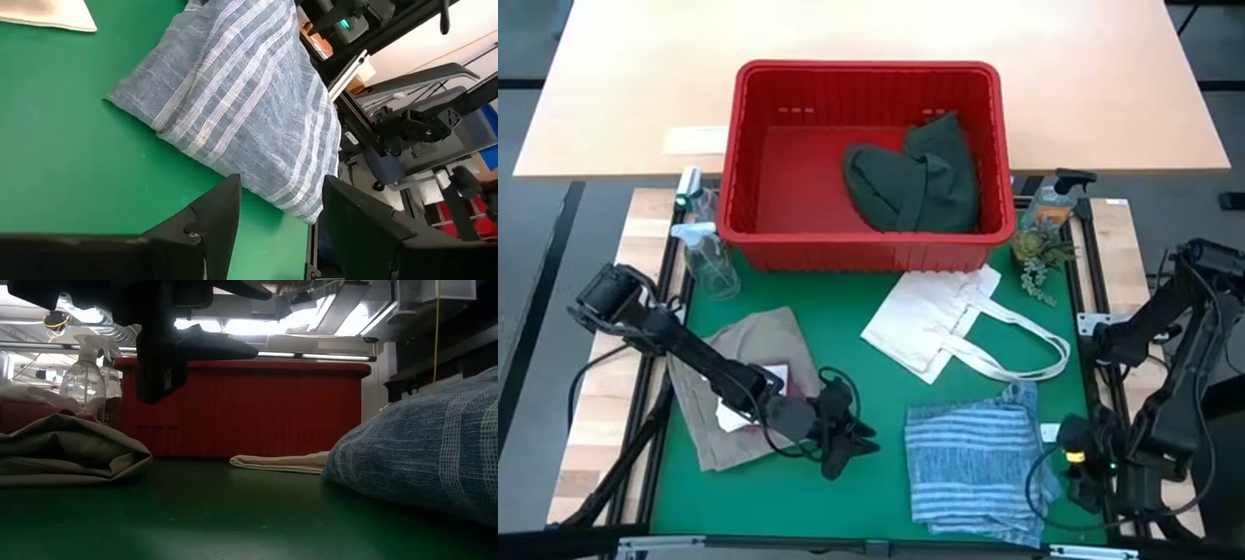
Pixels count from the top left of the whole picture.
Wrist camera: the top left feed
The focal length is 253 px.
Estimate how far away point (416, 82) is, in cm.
84.3
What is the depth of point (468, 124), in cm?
176.1
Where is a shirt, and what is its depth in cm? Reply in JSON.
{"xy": [232, 109], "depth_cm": 19.7}
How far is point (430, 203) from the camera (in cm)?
231.9
